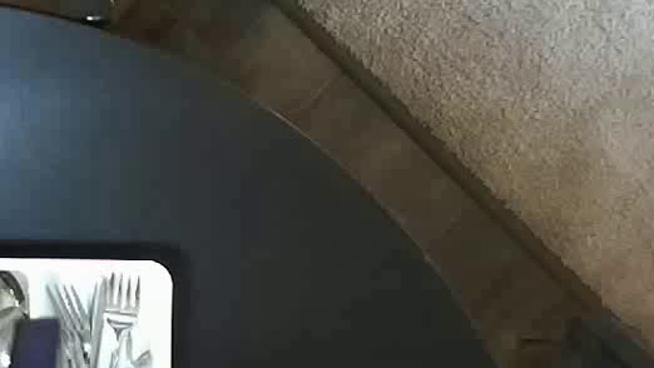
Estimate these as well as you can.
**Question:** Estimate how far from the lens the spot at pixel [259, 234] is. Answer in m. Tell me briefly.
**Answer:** Measured from the camera, the spot at pixel [259, 234] is 0.694 metres away.

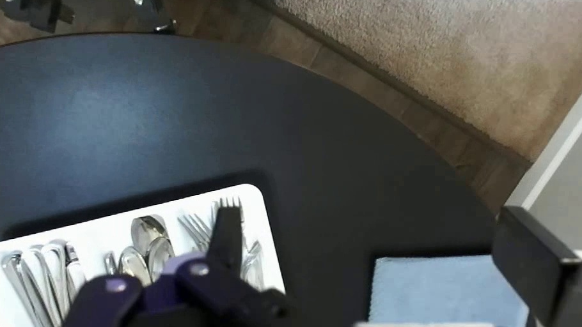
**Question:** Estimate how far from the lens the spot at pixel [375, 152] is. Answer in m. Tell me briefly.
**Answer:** Measured from the camera, the spot at pixel [375, 152] is 0.537 metres away.

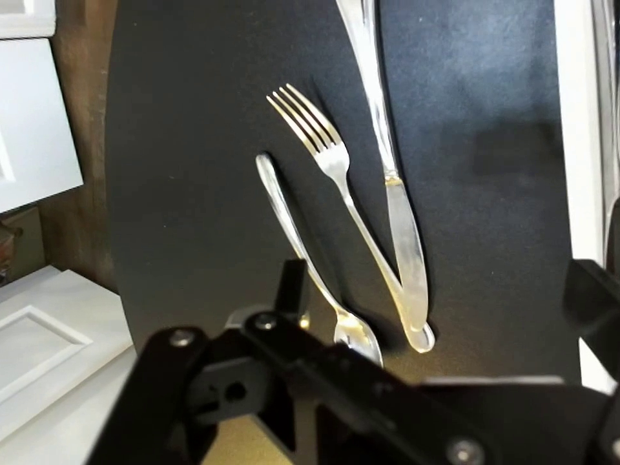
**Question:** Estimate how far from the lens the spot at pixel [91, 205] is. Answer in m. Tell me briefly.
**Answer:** Measured from the camera, the spot at pixel [91, 205] is 1.731 metres away.

